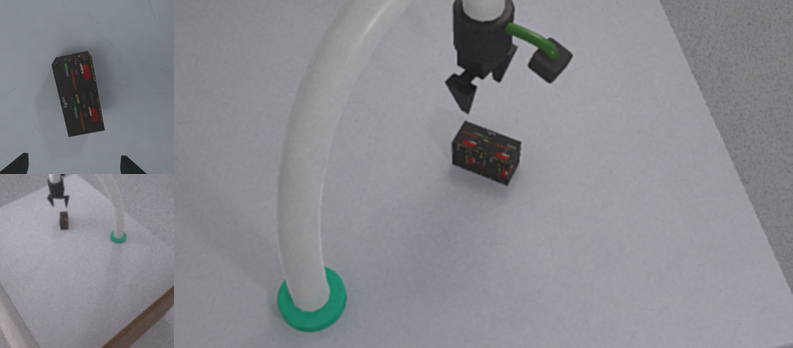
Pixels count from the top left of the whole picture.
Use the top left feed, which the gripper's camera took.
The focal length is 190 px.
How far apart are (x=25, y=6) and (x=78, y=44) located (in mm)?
85

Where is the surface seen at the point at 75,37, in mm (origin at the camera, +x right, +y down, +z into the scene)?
(-16, -67, 258)

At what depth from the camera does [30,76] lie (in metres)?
0.269

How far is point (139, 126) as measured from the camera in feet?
0.999

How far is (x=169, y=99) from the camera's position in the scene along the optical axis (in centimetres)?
29.5

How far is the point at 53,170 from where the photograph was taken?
319mm

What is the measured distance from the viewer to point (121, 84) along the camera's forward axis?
0.283m

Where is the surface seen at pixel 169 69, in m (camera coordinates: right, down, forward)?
(0.117, -0.026, 0.281)

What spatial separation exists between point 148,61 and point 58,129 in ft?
0.549

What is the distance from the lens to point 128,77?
0.280 metres

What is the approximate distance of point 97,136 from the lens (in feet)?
1.001

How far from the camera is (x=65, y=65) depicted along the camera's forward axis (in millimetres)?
210

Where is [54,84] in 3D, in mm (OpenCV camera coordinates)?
(-48, -4, 275)

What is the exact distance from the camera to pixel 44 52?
26.1cm
